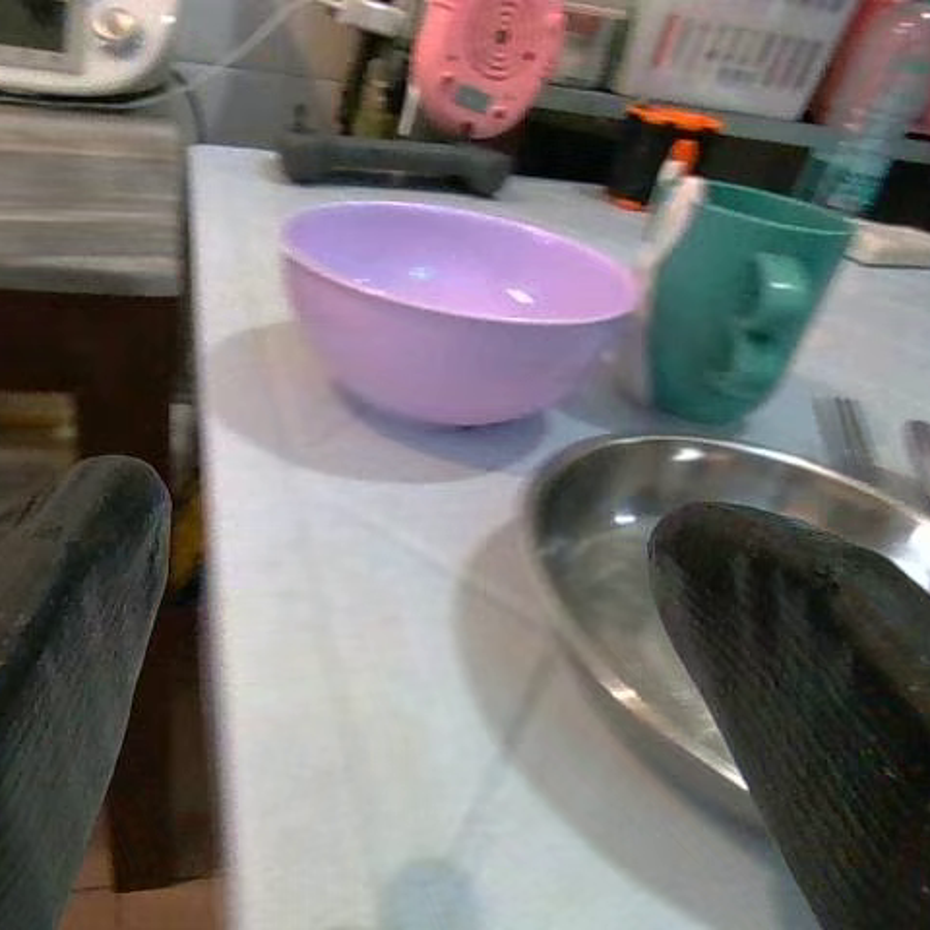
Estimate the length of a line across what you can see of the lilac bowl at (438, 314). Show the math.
Physical size ≈ 11.5 cm
Edges: (288, 284), (604, 347)
Apparent size = √((604 − 288)² + (347 − 284)²) = 322 px
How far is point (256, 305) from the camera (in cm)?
40.1
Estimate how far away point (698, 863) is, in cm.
17.3
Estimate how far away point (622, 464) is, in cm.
26.1
